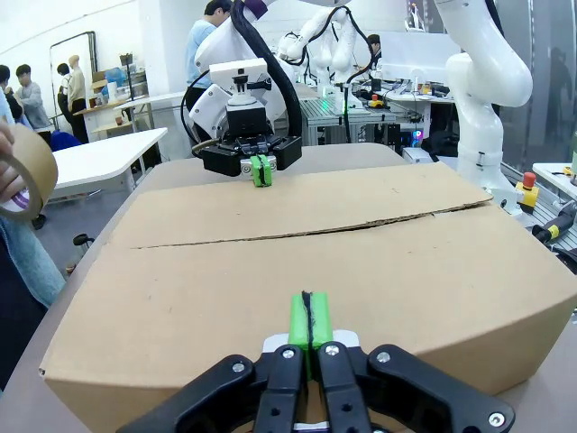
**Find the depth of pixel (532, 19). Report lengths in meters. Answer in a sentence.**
The distance between the lens and pixel (532, 19) is 2.06 meters.

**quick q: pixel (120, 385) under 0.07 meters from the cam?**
No

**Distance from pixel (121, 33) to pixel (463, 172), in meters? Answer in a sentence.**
The segment joining pixel (463, 172) and pixel (121, 33) has a length of 5.00 meters.

